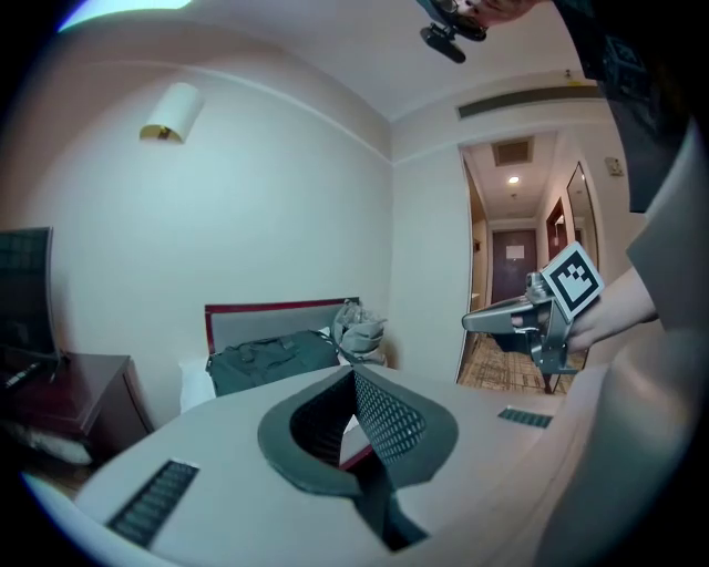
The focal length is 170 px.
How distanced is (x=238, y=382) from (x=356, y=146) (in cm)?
161.5

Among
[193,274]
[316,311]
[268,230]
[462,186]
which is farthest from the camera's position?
[462,186]

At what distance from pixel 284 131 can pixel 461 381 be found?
8.349 feet

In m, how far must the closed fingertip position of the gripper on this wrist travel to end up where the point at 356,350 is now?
0.755

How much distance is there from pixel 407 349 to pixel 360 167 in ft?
5.108

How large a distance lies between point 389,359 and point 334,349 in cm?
105.4

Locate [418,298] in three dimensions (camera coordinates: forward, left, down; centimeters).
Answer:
(131.2, -56.7, 14.3)

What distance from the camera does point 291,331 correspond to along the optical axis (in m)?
0.819

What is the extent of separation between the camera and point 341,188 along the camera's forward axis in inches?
41.64

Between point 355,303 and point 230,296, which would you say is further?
point 355,303

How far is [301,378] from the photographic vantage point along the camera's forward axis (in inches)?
3.58

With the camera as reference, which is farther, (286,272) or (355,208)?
(355,208)

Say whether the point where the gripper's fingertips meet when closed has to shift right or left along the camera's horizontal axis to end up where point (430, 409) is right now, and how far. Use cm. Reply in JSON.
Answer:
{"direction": "right", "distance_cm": 2.7}

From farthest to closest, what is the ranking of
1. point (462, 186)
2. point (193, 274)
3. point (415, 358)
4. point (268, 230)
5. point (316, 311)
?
1. point (415, 358)
2. point (462, 186)
3. point (316, 311)
4. point (268, 230)
5. point (193, 274)

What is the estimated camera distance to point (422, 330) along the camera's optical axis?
1.273 meters

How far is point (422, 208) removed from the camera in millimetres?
1276

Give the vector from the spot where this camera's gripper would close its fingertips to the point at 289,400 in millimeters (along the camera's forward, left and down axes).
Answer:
(-42, 36, 3)

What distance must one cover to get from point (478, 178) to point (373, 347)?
7.092 ft

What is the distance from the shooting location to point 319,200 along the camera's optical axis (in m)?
0.949

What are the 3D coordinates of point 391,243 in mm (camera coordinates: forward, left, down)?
(1468, -385, -343)

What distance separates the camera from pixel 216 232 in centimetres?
60.4

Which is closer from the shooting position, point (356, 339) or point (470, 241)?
point (356, 339)

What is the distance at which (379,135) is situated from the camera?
1.293m

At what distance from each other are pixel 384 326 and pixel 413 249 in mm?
739

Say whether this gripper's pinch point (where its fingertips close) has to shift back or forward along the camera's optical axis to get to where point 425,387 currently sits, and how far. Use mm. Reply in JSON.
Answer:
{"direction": "back", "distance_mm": 34}

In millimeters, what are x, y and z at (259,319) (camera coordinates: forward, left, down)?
(719, 414, 180)

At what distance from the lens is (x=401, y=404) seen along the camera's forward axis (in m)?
0.063
